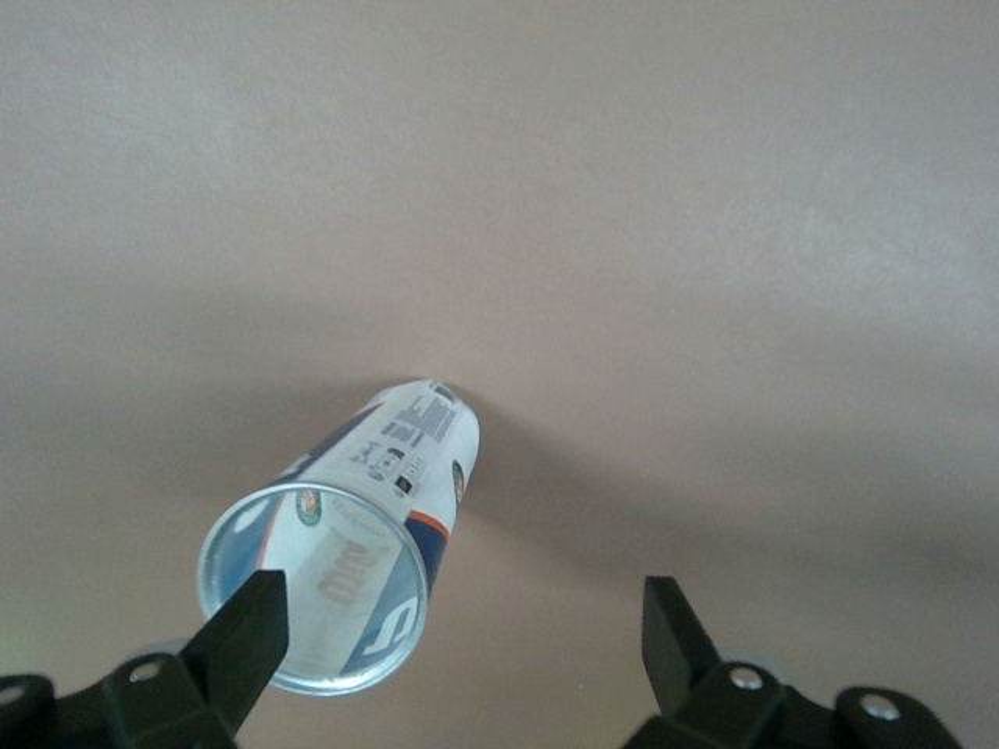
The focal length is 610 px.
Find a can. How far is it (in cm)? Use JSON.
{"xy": [375, 500], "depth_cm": 19.9}
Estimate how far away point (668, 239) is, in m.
0.37
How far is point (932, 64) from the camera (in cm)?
34.6
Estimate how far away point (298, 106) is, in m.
0.36
